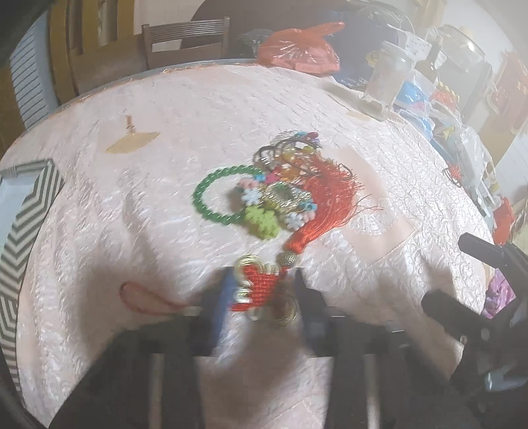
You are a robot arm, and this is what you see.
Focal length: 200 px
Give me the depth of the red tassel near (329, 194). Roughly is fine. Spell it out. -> Seventeen centimetres
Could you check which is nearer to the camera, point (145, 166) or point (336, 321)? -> Point (336, 321)
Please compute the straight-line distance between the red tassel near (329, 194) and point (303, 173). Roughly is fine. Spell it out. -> Three centimetres
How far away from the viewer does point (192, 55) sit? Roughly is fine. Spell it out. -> Sixty-two centimetres
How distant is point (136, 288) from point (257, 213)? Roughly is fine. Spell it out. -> Ten centimetres
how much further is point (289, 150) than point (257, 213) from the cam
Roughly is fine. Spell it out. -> Six centimetres
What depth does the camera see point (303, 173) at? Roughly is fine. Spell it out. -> Nineteen centimetres
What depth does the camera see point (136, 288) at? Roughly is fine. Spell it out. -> Eleven centimetres
